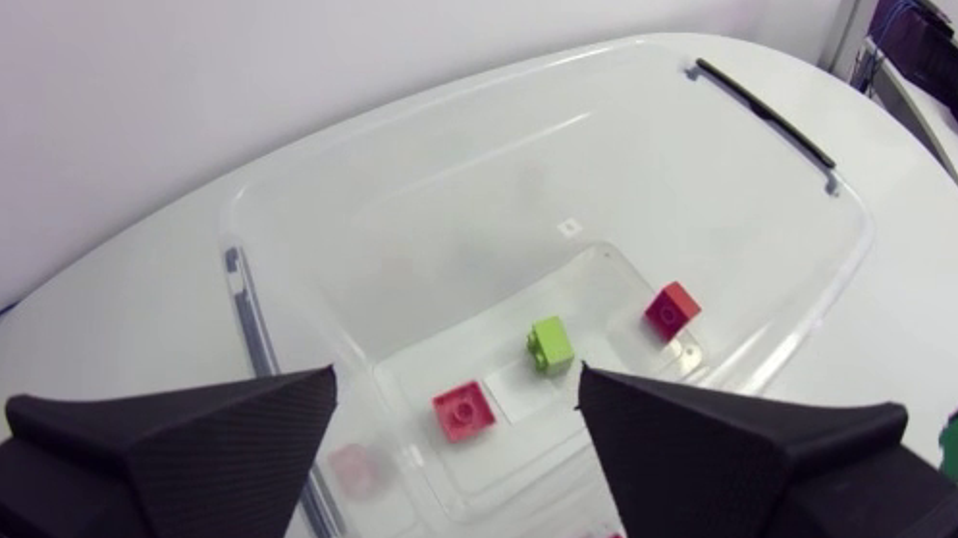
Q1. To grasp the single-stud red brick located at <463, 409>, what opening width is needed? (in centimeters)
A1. about 3.4 centimeters

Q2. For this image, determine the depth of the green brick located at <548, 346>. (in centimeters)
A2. about 27.8 centimeters

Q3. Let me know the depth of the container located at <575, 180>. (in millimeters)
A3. about 287 millimeters

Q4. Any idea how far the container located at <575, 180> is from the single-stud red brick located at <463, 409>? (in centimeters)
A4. about 17.0 centimeters

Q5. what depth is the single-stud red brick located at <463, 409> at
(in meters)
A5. about 0.271 meters

